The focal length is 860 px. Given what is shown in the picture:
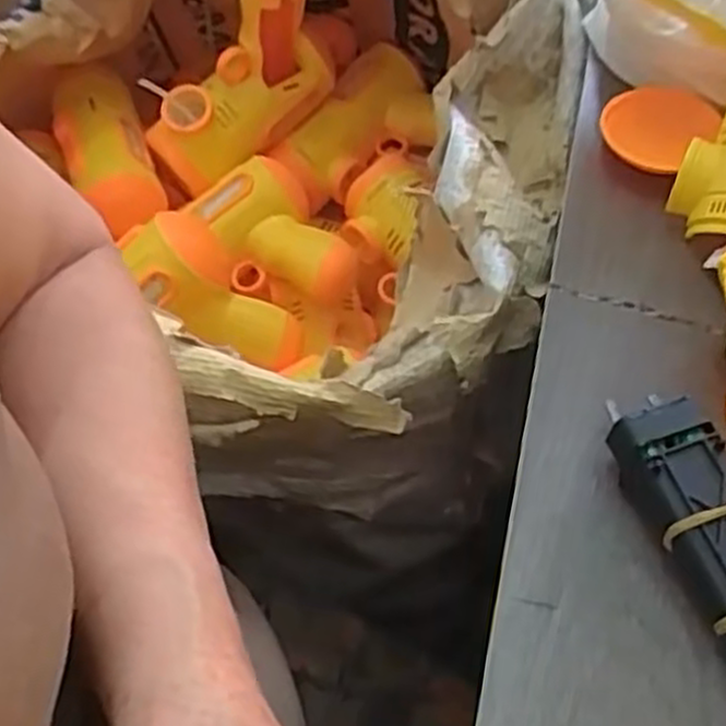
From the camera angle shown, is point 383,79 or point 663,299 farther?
point 383,79

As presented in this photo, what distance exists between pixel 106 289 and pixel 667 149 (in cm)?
24.3

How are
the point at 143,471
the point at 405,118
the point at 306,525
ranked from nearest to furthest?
the point at 143,471
the point at 306,525
the point at 405,118

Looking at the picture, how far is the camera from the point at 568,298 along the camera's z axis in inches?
14.05

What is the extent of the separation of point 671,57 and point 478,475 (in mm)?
218

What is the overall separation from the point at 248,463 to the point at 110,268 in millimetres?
142

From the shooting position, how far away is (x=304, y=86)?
0.633 metres

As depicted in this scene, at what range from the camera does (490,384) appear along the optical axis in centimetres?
42.8

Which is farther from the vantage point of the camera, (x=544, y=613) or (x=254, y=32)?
(x=254, y=32)

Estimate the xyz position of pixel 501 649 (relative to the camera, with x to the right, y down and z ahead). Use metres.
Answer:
(0.045, 0.092, 0.267)

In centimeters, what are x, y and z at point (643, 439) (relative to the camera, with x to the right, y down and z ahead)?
(9.5, 2.6, 28.4)

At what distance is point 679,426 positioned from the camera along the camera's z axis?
287 mm

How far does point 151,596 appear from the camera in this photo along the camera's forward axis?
231 millimetres

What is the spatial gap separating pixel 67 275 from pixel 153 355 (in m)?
0.039

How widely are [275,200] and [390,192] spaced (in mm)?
77

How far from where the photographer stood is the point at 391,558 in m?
0.489

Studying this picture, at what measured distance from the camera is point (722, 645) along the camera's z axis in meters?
0.262

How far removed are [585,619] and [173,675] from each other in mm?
135

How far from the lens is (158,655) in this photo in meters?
0.217

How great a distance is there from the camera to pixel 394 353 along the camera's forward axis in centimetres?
37.6

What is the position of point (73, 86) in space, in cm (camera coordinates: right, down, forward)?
(-20.1, -18.9, 65.5)

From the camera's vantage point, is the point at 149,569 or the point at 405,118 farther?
the point at 405,118

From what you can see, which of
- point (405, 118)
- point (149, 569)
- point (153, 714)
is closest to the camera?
point (153, 714)
